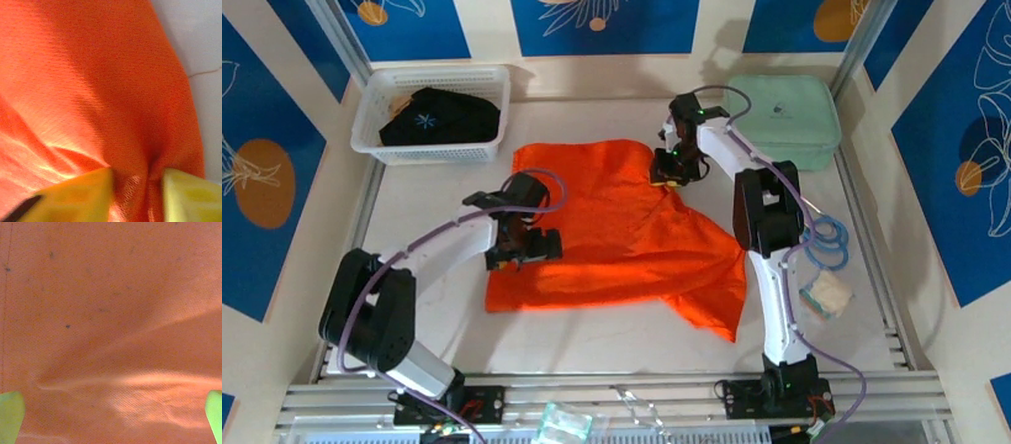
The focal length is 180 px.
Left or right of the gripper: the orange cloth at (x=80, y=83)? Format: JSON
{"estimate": "left"}
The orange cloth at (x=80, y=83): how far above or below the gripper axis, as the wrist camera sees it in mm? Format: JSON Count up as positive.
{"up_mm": 46}
